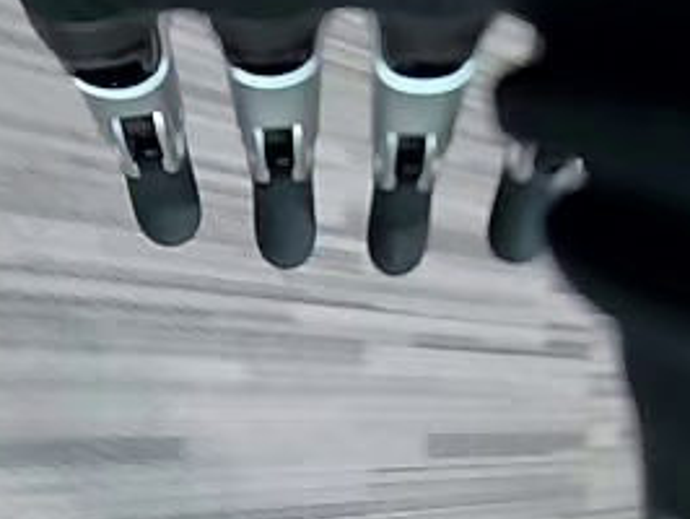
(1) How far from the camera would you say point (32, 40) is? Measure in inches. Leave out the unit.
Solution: 26.2
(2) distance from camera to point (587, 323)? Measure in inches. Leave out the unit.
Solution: 42.3
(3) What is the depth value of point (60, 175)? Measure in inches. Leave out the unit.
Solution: 26.3
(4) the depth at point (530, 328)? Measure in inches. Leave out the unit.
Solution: 39.4
